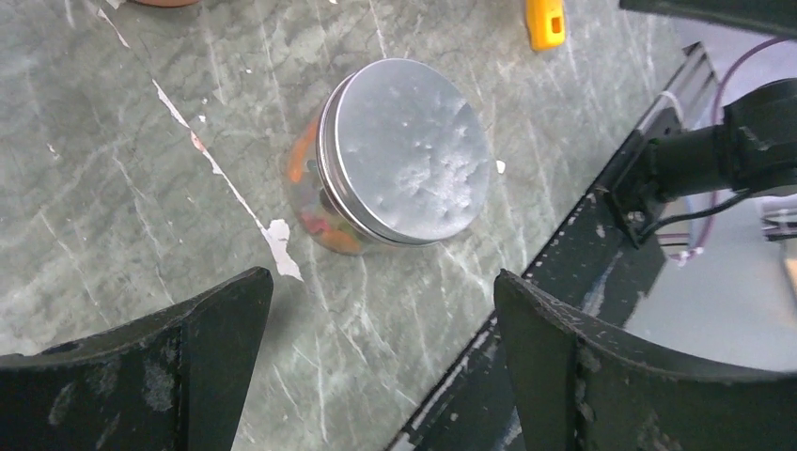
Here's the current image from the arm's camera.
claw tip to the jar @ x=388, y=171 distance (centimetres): 4.3
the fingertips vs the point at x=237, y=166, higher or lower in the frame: lower
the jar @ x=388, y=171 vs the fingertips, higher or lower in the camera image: higher
